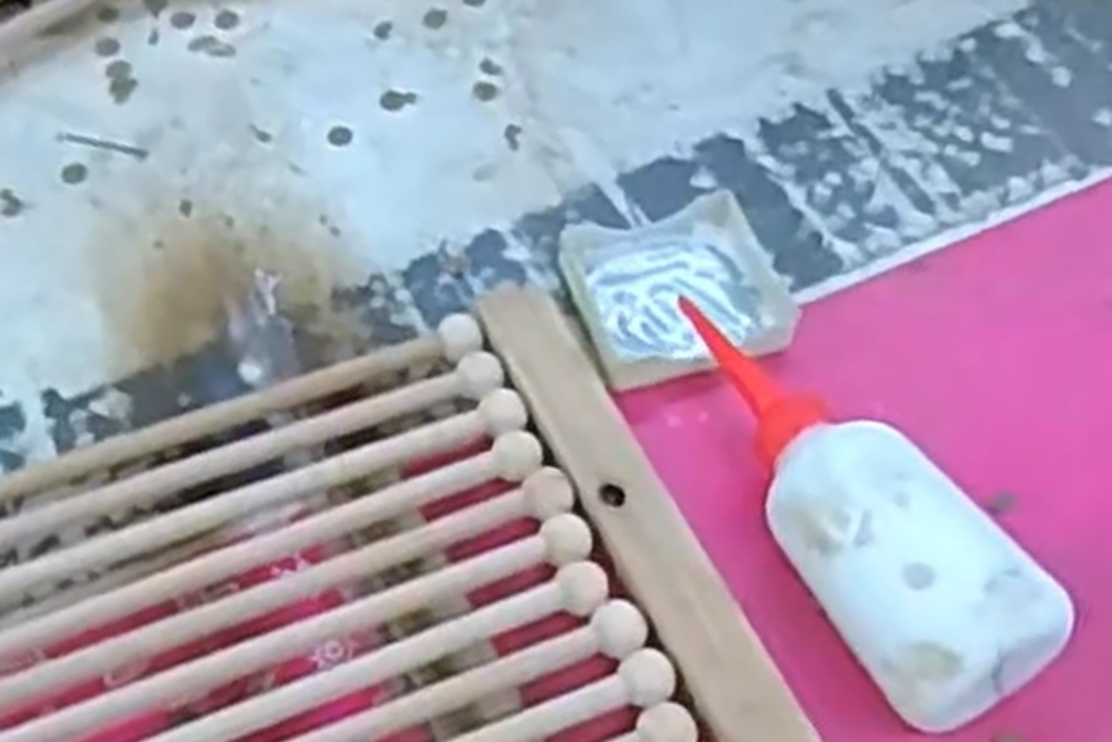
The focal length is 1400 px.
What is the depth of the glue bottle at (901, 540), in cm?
48.0
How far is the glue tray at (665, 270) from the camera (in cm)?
55.8
